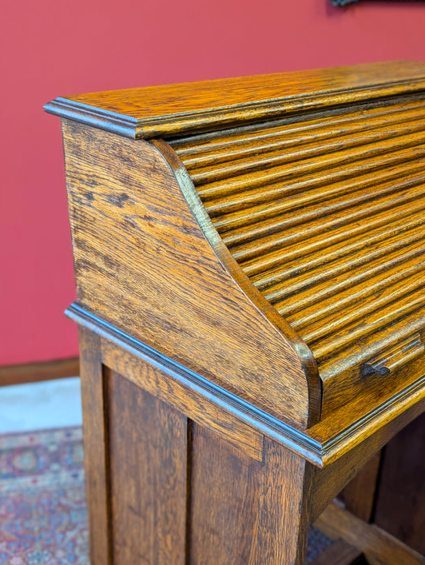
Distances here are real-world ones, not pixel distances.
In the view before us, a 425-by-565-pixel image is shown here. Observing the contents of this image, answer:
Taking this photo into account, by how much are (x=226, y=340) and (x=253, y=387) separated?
91 millimetres

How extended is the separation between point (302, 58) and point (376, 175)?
1702 mm

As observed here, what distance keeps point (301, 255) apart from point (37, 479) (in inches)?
72.4

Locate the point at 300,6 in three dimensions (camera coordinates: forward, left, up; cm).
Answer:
(277, -39, 123)

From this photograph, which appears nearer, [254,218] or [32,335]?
[254,218]

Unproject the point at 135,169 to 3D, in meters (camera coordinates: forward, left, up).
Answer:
(1.10, 0.14, 0.20)

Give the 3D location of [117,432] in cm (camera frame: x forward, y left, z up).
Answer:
(144, 22, -35)

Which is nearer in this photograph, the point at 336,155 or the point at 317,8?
the point at 336,155

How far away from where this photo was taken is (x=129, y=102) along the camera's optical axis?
119cm

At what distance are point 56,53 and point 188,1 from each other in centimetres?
60

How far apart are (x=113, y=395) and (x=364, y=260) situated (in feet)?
2.08

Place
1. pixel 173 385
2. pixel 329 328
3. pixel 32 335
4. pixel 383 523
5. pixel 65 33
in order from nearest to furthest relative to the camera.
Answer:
pixel 329 328
pixel 173 385
pixel 383 523
pixel 65 33
pixel 32 335

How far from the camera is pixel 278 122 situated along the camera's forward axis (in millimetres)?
1237

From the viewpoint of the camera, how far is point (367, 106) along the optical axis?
142cm

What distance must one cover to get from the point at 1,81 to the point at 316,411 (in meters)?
2.09

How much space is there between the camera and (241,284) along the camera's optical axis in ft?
3.26

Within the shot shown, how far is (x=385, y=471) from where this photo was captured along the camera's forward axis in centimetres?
205

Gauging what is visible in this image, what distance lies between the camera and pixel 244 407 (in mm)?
1069

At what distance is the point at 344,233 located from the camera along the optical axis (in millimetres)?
1213

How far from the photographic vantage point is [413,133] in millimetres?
1486

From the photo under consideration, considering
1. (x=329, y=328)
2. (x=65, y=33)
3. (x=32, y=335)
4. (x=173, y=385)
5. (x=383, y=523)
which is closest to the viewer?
(x=329, y=328)

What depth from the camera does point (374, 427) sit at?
1.06 metres
